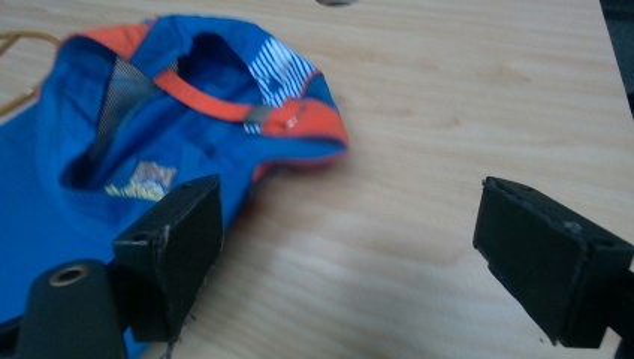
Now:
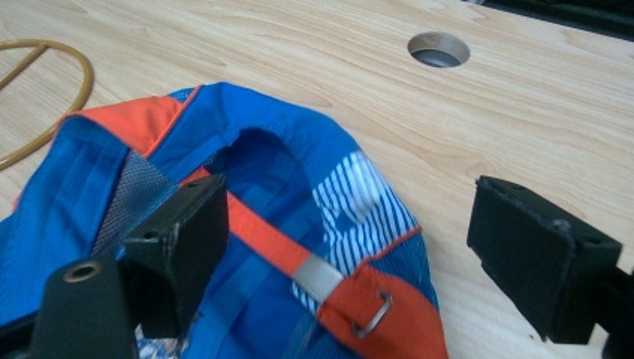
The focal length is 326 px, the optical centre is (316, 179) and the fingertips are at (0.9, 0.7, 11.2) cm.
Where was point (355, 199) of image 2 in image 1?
[276, 64]
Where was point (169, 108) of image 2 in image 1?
[140, 28]
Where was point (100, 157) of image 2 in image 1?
[91, 74]
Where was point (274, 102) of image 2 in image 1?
[212, 20]
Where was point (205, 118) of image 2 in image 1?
[166, 35]
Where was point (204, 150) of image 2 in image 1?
[168, 57]
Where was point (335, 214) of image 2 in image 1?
[267, 80]
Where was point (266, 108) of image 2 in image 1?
[207, 23]
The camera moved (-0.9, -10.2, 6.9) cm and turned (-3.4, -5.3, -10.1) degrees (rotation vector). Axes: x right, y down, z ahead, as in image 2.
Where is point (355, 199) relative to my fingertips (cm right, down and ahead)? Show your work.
In image 1: (276, 64)
Lens distortion: small
With the camera's turn undone = (276, 64) rotated by (3.4, 5.3, 10.1) degrees = (328, 40)
Disparity in y = 40 - 199 = -159 px
Pixels from centre = 40 - 179 = -139 px
Depth = (focal length * move down - pixels from centre * move ahead) / disparity = (326 * (-10.2) - (-139) * 6.9) / (-159) = (-3325.2 - (-959.1)) / (-159) = -2366.1 / (-159) = 14.9 cm
Right of the camera = (x - centre x) * depth / focal length = (355 - 316) * 14.9 / 326 = 1.8 cm
Down from the camera = (y - centre y) * depth / focal length = (199 - 179) * 14.9 / 326 = 0.9 cm
From the fingertips = (right, down, depth) - fingertips = (1.8, 0.9, 14.9) - (0.9, 0.7, 11.2) = (0.9, 0.2, 3.7) cm
Would closing now pinch that exact spot? no
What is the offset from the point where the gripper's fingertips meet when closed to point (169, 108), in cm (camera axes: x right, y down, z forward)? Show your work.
In image 1: (140, 28)
Lens distortion: small
With the camera's turn undone = (140, 28) rotated by (3.4, 5.3, 10.1) degrees = (202, -15)
Disparity in y = -15 - 108 = -123 px
Pixels from centre = -15 - 179 = -194 px
Depth = (focal length * move down - pixels from centre * move ahead) / disparity = (326 * (-10.2) - (-194) * 6.9) / (-123) = (-3325.2 - (-1338.6)) / (-123) = -1986.6 / (-123) = 16.2 cm
Right of the camera = (x - centre x) * depth / focal length = (169 - 316) * 16.2 / 326 = -7.3 cm
Down from the camera = (y - centre y) * depth / focal length = (108 - 179) * 16.2 / 326 = -3.5 cm
From the fingertips = (right, down, depth) - fingertips = (-7.3, -3.5, 16.2) - (0.9, 0.7, 11.2) = (-8.2, -4.2, 5.0) cm
Would closing now pinch that exact spot? no
